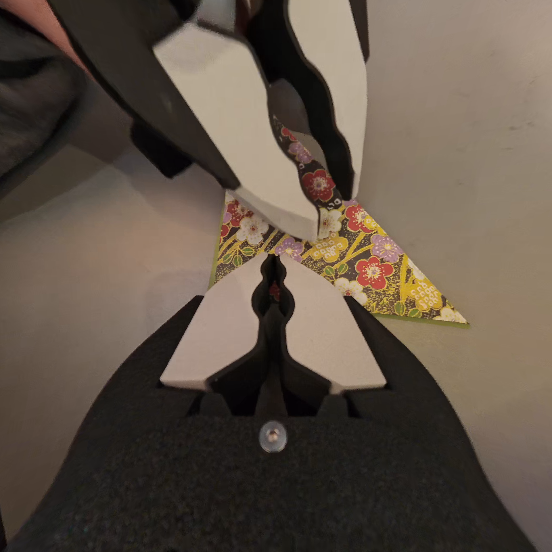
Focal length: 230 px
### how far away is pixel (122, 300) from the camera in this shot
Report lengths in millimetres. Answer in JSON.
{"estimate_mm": 151}

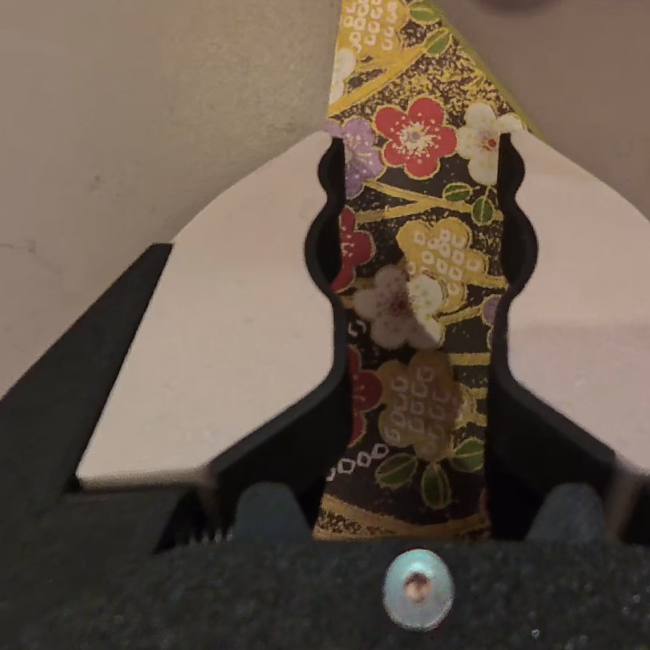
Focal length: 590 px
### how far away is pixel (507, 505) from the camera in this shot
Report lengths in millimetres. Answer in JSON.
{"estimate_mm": 144}

